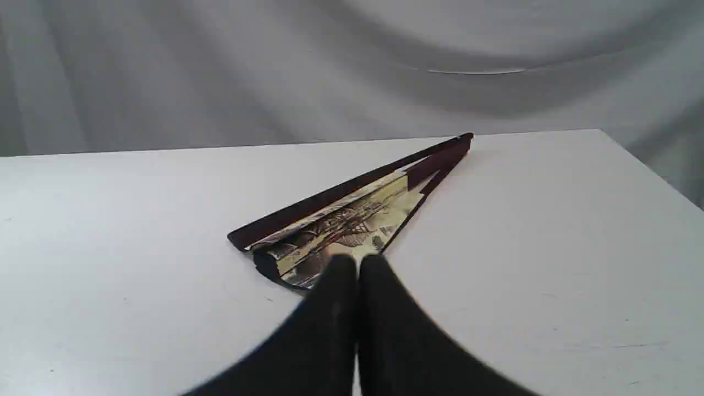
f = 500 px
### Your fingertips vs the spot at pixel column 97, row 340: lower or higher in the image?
In the image, the fingertips appear higher than the spot at pixel column 97, row 340.

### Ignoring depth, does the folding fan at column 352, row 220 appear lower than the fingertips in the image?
No.

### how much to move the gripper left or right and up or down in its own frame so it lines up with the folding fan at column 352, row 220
Shift 0.3 cm left and 14.2 cm down.

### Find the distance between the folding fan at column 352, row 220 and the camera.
Estimated at 49.1 cm.

